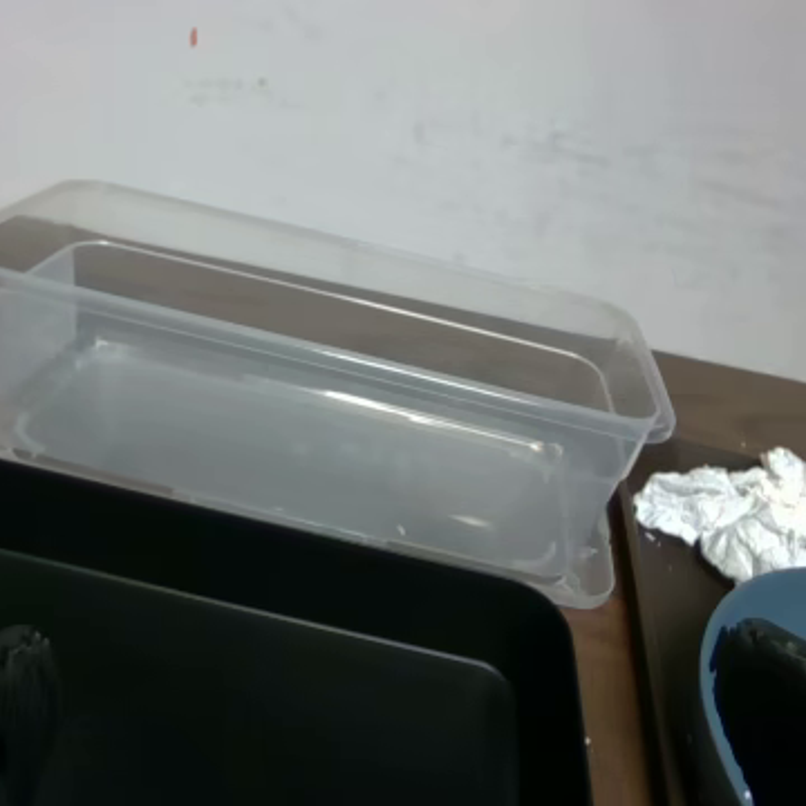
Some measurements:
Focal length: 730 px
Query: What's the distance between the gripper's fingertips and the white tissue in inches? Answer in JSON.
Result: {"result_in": 14.7}
